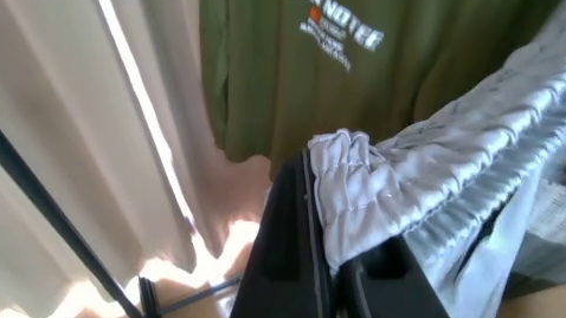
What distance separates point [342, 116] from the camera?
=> Approximately 56.2cm.
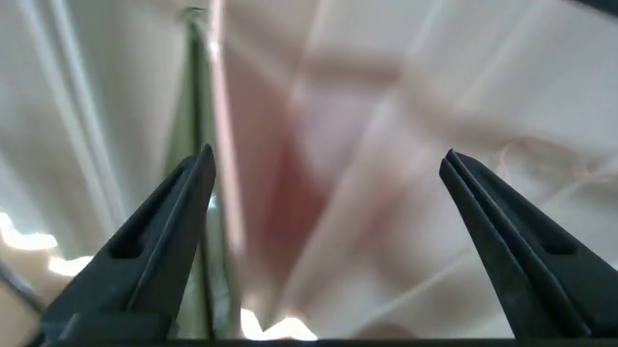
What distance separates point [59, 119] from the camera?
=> Approximately 46.1cm.
